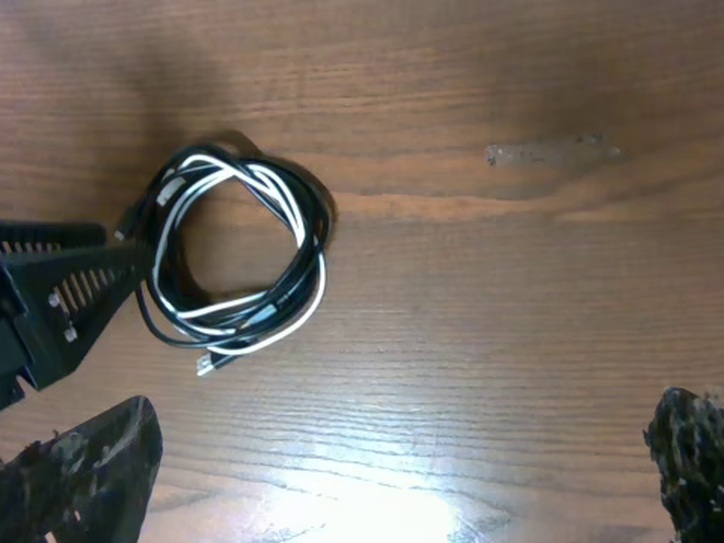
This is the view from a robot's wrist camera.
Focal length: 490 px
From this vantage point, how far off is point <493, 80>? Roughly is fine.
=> around 0.31 m
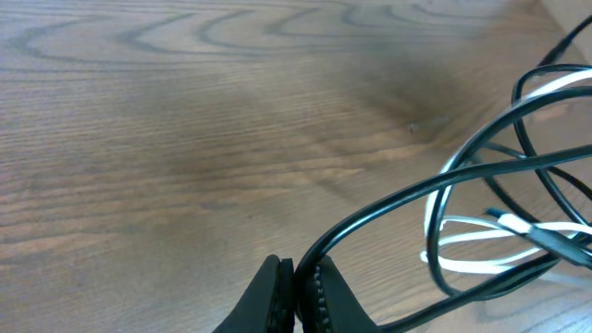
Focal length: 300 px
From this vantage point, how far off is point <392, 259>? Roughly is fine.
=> around 0.36 m
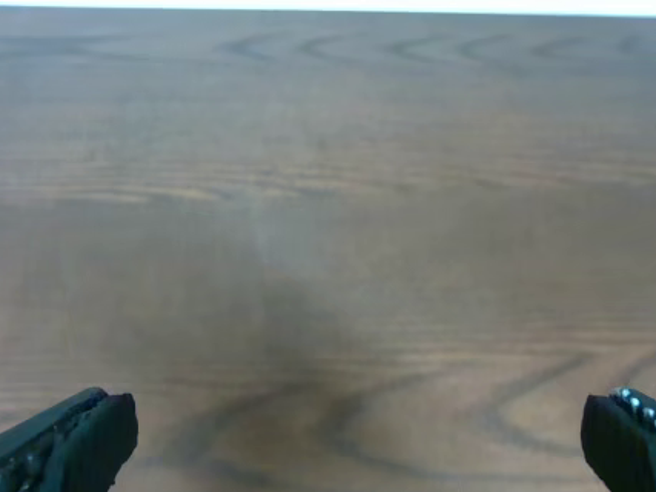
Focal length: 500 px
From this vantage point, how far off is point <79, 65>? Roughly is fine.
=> around 0.57 m
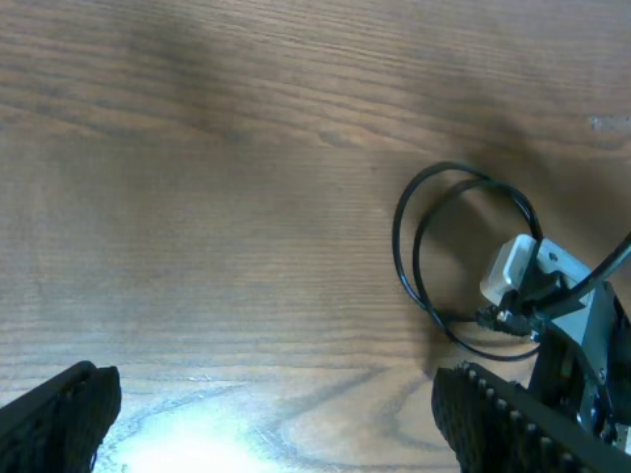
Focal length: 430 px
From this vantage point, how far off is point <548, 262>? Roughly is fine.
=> around 0.26 m
